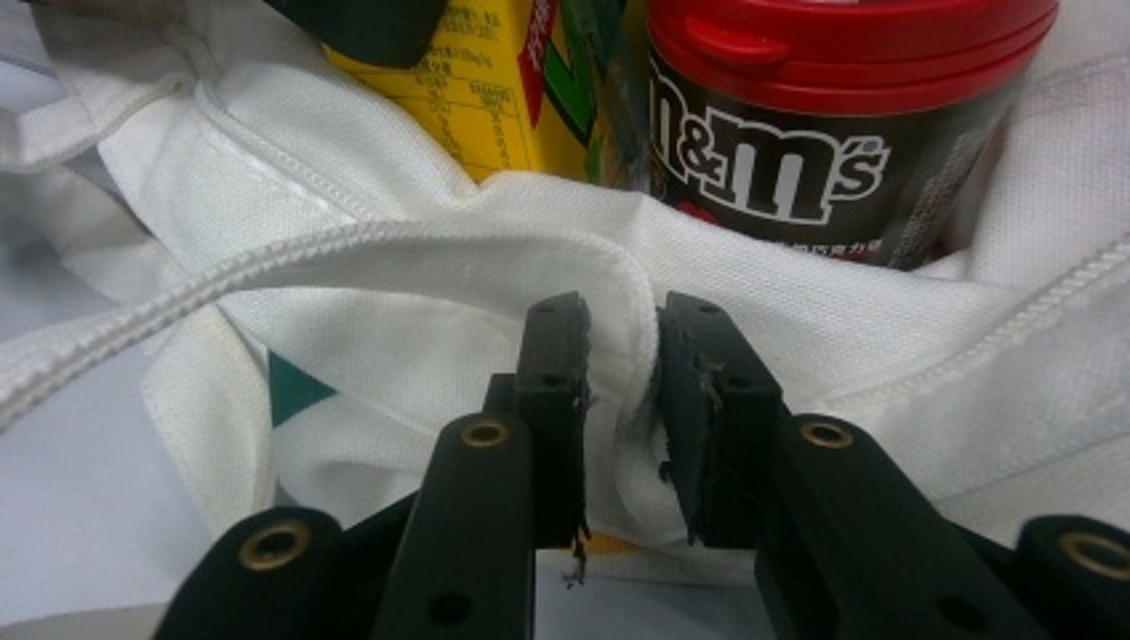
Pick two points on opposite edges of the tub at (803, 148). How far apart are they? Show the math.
Actual span ~ 5.4 cm
Opposite edges: (651, 134), (984, 134)
Span in pixels = 984 - 651 = 333 px
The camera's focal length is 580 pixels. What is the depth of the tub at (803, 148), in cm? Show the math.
Distance = focal length * actual span / span in pixels = 580 * 5.4 / 333 = 9.4 cm
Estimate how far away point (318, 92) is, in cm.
10.8
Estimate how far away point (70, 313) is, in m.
0.167
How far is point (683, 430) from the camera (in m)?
0.080
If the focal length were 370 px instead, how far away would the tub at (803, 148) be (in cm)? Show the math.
Distance = focal length * actual span / span in pixels = 370 * 5.4 / 333 = 6.0 cm
